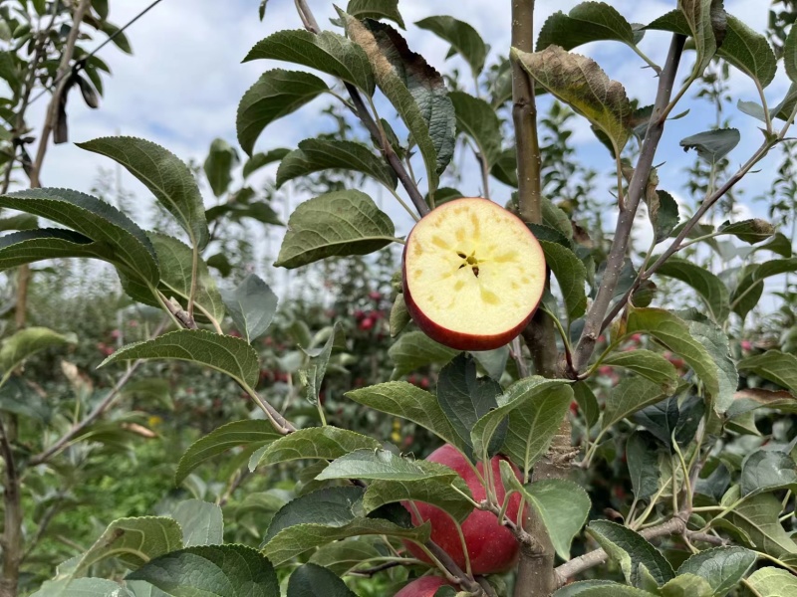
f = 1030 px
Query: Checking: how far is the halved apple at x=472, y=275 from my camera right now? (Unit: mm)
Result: 549 millimeters
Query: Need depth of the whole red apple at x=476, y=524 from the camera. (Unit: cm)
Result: 56.9 centimeters
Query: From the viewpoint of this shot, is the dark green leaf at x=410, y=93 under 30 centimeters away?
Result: no
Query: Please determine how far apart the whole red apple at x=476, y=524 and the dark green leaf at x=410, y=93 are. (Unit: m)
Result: 0.241 meters
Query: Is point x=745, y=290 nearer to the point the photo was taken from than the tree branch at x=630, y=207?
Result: no
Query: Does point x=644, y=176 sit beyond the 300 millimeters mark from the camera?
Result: yes
